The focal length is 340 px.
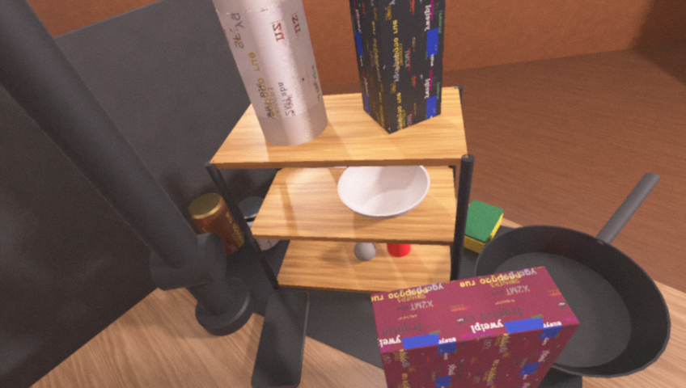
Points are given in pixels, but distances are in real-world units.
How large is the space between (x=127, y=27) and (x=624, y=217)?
0.923 m

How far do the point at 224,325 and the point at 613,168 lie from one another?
2.201 meters

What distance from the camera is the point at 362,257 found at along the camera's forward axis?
0.596m

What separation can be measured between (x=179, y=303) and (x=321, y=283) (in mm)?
271

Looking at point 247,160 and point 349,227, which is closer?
point 247,160

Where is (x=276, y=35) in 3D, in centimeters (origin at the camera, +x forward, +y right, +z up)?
(33.8, -6.6, 15.8)

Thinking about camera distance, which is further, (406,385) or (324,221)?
(324,221)

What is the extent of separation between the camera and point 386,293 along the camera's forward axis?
327 mm

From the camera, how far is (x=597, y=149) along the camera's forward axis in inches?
79.72

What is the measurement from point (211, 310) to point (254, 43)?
415 millimetres

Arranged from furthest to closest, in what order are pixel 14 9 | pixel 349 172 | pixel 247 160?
1. pixel 349 172
2. pixel 247 160
3. pixel 14 9

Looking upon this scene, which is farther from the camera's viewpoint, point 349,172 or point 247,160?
point 349,172

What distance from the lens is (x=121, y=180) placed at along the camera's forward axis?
14.25 inches

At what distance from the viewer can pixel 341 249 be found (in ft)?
2.125

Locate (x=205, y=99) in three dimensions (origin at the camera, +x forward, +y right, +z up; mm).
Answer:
(788, -320, 218)

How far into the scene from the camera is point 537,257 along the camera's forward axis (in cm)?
57.6

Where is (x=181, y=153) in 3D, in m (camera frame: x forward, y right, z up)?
(0.795, -0.377, 0.094)

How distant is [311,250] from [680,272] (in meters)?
1.672

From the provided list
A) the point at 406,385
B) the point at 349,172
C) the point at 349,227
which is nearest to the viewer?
the point at 406,385

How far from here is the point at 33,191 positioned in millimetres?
617

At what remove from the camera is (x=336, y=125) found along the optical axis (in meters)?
0.442

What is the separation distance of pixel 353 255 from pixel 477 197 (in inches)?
57.90

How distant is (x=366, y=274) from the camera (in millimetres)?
599
